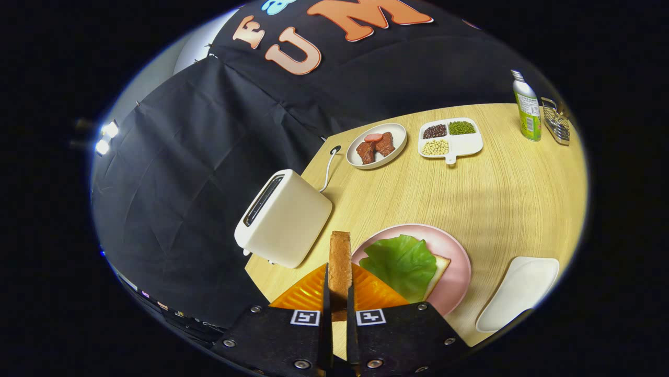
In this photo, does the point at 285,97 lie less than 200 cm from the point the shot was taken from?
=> Yep.
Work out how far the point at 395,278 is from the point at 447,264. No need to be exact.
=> Approx. 8 cm.
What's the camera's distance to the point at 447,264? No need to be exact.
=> Approx. 19 cm.
